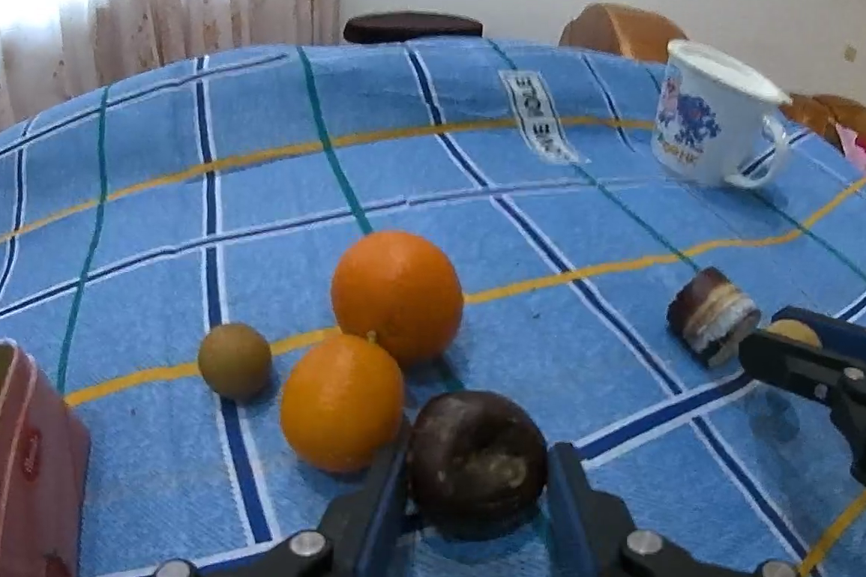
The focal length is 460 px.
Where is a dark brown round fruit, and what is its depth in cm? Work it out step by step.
Position in the image: (474, 455)
Endpoints: (476, 391), (476, 537)
Size in pixels = 537 - 391 = 146 px
True size ≈ 3.9 cm
Distance from the camera = focal length * true size / size in pixels = 460 * 3.9 / 146 = 12.3 cm
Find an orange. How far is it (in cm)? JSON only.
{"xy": [346, 391], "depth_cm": 11.7}
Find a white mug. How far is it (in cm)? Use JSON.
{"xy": [716, 114], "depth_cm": 26.6}
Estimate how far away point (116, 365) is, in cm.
14.2
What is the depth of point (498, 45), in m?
0.32
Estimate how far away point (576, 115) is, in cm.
32.5
